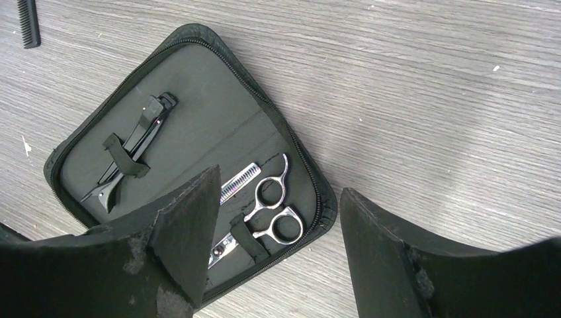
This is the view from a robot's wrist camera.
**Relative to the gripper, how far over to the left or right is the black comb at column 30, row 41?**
Left 26.7 centimetres

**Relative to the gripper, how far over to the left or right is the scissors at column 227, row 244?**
Left 4.4 centimetres

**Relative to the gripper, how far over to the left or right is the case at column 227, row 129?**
Left 4.3 centimetres

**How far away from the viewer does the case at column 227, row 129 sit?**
23.7 centimetres

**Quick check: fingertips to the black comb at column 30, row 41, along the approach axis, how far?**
20.8 centimetres

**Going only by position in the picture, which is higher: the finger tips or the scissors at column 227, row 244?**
The finger tips

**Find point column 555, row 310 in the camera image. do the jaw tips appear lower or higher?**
Higher

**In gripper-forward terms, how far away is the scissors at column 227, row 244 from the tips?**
1.8 centimetres

